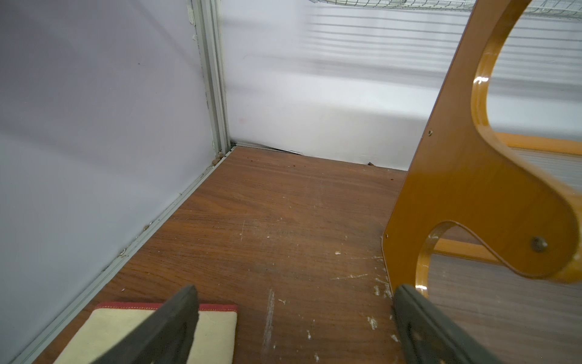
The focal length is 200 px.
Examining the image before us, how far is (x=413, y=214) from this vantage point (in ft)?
0.670

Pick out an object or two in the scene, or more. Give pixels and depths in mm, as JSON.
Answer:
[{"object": "pale cloth", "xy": [217, 327], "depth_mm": 187}]

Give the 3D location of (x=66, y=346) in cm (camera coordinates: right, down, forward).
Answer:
(-17.8, 12.3, 16.0)

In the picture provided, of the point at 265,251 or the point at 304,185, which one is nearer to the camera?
the point at 265,251

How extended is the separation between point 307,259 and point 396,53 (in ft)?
1.266

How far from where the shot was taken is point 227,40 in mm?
431

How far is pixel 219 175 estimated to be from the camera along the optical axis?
15.35 inches

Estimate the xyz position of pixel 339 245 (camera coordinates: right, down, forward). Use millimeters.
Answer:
(63, 84, 275)

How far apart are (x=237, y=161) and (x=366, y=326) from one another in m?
0.349

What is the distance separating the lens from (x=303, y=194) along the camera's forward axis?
1.179 ft

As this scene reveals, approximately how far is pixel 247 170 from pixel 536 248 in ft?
1.247

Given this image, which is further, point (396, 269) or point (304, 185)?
point (304, 185)

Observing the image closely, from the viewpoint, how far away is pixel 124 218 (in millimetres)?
307

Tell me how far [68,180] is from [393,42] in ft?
1.726

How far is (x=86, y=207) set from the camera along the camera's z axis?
0.257 metres

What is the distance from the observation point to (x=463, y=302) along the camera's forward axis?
222 millimetres

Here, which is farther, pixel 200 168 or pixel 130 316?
pixel 200 168

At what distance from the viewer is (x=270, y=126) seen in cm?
50.1
